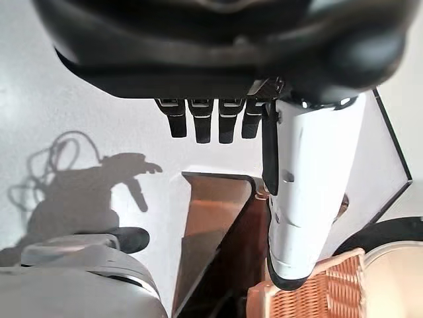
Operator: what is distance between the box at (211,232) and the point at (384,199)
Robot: 113 cm
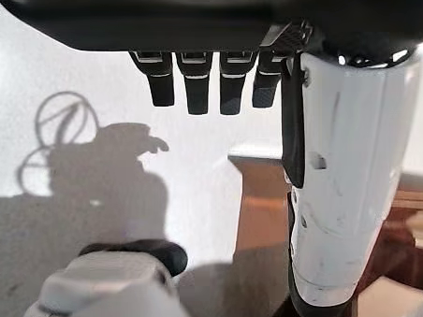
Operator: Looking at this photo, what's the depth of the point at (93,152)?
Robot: 53 cm
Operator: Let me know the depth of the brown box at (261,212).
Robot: 63 cm
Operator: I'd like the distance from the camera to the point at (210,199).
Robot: 60 cm
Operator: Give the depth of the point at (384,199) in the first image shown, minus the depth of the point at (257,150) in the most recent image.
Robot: 58 cm
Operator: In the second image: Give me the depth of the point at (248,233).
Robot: 61 cm
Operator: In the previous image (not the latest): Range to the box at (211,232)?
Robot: 65 cm
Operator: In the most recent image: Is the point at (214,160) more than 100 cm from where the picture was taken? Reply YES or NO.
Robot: NO
